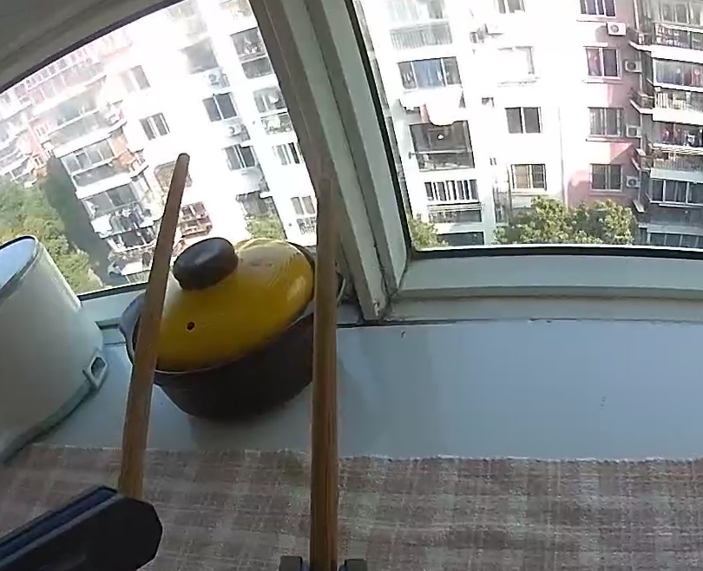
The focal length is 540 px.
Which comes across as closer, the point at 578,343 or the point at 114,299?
the point at 578,343

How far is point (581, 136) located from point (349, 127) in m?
0.188

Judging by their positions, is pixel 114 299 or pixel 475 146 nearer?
pixel 475 146

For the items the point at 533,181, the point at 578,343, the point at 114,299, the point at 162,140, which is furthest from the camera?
the point at 114,299

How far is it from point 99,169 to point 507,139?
0.390 metres

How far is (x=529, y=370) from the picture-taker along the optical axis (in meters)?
0.395

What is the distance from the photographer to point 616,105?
14.94 inches

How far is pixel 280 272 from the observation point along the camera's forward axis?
1.304ft

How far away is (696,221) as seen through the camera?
1.363 feet

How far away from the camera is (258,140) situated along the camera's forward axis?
46.5 centimetres

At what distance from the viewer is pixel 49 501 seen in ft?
1.248

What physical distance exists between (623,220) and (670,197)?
0.168 feet

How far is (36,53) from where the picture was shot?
1.266 feet

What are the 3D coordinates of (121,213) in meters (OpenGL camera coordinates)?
(-0.243, 0.088, -0.539)

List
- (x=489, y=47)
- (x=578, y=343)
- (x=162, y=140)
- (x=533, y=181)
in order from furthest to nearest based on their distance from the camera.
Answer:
(x=162, y=140)
(x=533, y=181)
(x=578, y=343)
(x=489, y=47)

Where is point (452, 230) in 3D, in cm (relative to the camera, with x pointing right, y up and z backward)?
(9.1, 5.3, -48.2)

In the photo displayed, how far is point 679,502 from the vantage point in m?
0.268

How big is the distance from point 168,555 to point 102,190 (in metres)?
0.382

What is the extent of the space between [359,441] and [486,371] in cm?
11.4

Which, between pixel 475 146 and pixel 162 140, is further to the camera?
pixel 162 140

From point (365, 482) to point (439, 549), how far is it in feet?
0.237

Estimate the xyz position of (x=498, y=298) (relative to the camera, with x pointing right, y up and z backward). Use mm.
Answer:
(130, -7, -464)

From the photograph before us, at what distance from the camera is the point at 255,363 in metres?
0.367
